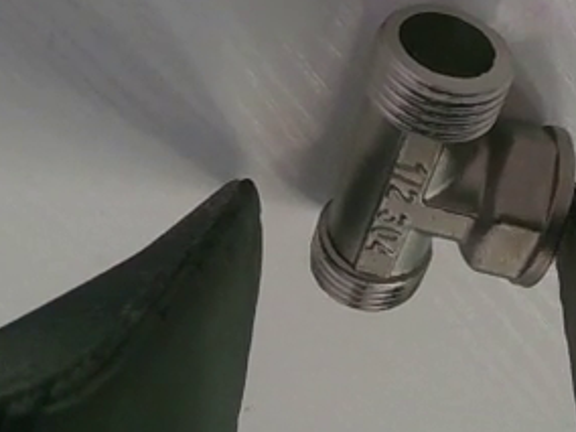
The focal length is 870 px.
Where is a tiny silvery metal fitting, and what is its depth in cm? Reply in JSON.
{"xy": [457, 173], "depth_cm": 12.8}
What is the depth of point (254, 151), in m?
0.146
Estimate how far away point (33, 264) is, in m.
0.165
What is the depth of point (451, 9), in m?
0.127
